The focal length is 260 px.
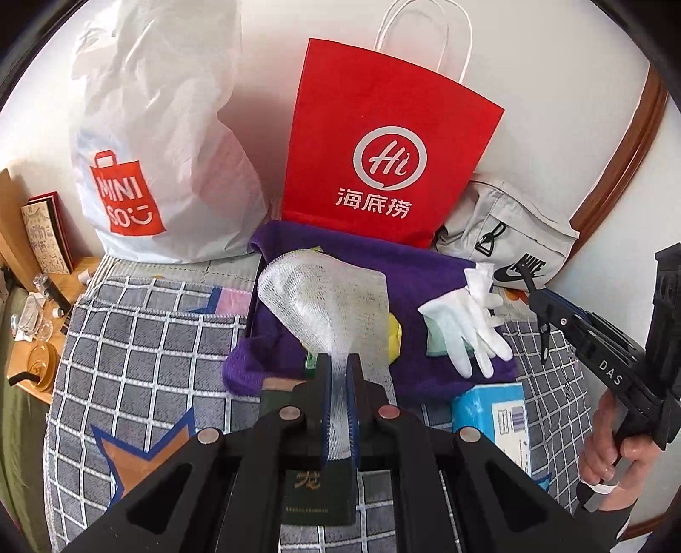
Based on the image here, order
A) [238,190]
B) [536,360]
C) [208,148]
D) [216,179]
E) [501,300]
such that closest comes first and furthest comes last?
1. [208,148]
2. [216,179]
3. [238,190]
4. [501,300]
5. [536,360]

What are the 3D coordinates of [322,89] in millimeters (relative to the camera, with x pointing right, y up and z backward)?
(-14, 200, -195)

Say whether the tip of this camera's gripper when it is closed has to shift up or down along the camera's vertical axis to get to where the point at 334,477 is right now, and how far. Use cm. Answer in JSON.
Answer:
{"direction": "down", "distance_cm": 10.1}

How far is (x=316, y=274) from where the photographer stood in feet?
0.443

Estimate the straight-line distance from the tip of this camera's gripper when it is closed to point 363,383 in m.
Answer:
0.034

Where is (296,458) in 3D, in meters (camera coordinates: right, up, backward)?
(-0.012, -0.047, -0.065)

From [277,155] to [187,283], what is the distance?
8.84 inches

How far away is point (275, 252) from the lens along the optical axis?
0.313 metres

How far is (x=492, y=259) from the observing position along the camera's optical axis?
0.378 meters

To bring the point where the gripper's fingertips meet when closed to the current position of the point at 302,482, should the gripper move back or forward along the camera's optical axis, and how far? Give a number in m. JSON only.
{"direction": "forward", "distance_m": 0.023}

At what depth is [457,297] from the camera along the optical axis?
0.285 meters

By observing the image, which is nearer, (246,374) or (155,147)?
(155,147)

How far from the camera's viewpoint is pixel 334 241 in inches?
13.72

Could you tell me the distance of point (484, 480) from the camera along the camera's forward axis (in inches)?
1.81

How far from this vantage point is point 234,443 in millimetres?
68

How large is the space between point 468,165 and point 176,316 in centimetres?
39.3

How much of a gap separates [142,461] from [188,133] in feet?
0.978

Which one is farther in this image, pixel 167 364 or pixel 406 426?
pixel 167 364

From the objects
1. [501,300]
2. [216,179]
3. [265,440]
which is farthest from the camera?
[501,300]

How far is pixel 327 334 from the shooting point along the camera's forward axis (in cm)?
12.7

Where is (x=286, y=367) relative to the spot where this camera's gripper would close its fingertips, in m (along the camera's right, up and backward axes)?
(-0.051, -0.039, -0.129)

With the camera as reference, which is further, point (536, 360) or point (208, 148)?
point (536, 360)

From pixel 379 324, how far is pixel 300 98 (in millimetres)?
228

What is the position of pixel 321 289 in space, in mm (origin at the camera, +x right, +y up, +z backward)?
(-7, 3, -133)

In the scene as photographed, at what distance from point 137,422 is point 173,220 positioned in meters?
0.207

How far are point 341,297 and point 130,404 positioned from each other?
0.248 metres

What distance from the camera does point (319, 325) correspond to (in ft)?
0.418
